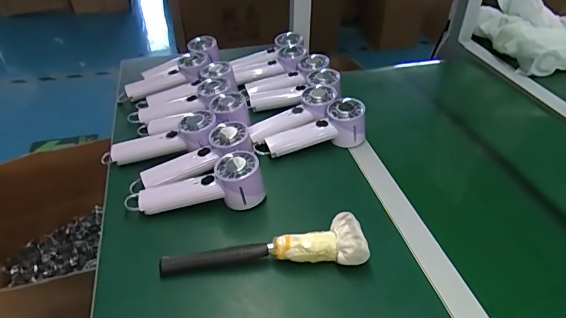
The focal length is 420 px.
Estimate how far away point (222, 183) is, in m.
0.566
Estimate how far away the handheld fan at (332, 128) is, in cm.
72.3
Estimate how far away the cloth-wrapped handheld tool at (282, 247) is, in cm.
52.8
